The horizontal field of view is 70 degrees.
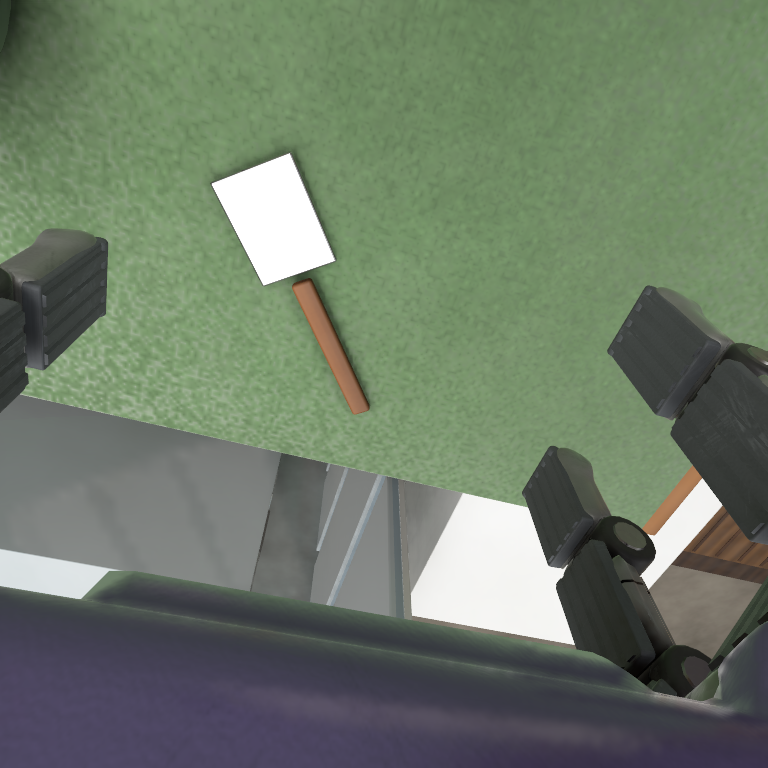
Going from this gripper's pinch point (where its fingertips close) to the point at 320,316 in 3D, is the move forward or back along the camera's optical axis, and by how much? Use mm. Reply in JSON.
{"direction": "forward", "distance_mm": 163}

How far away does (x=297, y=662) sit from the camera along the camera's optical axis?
0.101 ft

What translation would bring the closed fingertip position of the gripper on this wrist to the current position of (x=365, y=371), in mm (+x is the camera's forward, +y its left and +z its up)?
(193, 5, -3)

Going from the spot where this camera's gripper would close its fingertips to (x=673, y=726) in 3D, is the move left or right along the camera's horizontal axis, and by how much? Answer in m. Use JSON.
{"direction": "right", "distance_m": 0.025}

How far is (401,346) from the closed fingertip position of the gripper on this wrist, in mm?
184

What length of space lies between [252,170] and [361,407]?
0.15 m

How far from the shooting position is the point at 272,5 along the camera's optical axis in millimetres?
238

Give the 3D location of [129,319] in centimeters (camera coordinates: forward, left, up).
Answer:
(31.9, 14.8, 3.7)

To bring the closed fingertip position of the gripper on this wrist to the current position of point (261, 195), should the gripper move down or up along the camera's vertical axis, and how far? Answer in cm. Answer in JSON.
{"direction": "up", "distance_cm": 8.4}

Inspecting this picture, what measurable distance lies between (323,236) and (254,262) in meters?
0.04

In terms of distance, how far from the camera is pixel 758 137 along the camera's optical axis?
0.27m

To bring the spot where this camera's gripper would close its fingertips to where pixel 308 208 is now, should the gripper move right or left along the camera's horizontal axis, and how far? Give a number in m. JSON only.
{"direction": "left", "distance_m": 0.032}

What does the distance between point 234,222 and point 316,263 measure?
0.05 m

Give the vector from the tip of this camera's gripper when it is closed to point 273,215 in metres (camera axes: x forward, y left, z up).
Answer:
(0.136, 0.050, 0.076)

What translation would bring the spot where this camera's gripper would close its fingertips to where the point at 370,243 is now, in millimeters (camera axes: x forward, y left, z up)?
(149, 1, 65)

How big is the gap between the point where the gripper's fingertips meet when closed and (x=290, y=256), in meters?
0.17

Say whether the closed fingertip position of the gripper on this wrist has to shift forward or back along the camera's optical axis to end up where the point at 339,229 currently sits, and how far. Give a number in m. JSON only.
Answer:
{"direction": "forward", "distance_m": 0.145}

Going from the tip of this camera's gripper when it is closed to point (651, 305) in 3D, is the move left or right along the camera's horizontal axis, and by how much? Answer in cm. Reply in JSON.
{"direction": "right", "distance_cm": 7.1}

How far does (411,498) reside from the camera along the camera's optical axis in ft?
2.57

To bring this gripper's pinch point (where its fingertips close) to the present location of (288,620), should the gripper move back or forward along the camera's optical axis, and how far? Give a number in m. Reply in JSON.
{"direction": "back", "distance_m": 0.106}
